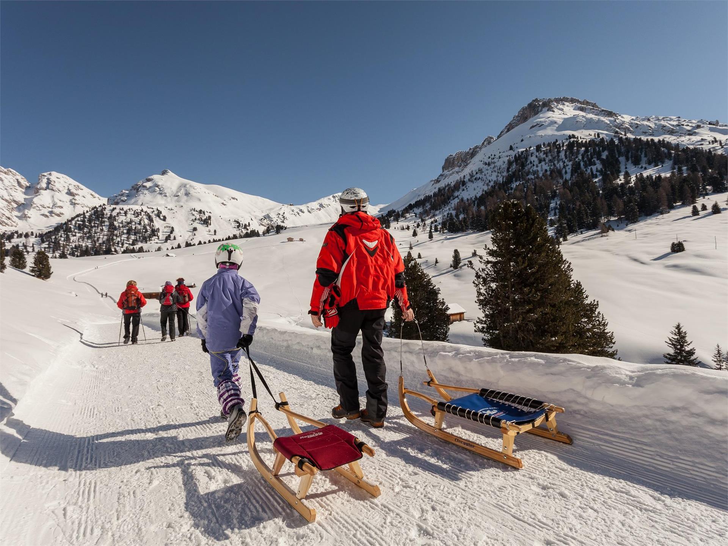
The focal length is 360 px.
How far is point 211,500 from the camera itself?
259 cm

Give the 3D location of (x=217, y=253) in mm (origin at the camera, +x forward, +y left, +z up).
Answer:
(4141, 1671, 223)

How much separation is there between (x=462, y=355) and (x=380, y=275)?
164 cm

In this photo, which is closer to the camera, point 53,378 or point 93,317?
point 53,378

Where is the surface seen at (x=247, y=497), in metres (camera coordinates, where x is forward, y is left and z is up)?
(2.61, 0.84, -1.62)

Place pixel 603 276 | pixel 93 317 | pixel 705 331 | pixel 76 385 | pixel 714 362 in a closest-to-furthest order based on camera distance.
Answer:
pixel 76 385 → pixel 93 317 → pixel 714 362 → pixel 705 331 → pixel 603 276

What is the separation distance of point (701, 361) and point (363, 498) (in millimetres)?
44151

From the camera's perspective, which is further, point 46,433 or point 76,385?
point 76,385

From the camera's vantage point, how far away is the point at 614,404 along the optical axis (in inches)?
125

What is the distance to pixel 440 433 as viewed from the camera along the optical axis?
11.3 ft

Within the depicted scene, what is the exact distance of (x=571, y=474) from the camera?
111 inches

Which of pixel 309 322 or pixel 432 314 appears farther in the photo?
pixel 309 322

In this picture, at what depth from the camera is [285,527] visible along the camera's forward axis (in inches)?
89.4

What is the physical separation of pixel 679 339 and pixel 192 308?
147ft

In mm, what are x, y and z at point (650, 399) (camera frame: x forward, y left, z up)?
(2998, -2371, -1050)

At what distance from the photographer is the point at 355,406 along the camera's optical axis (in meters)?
4.04

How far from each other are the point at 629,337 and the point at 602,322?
11096 mm

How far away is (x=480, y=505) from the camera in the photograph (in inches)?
96.2

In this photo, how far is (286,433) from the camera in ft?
12.7

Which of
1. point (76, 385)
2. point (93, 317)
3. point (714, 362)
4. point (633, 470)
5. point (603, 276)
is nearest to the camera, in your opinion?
point (633, 470)

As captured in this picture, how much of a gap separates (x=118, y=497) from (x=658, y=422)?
4240 mm

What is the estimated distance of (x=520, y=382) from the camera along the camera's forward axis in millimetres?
3840

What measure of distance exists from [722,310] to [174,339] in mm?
60590
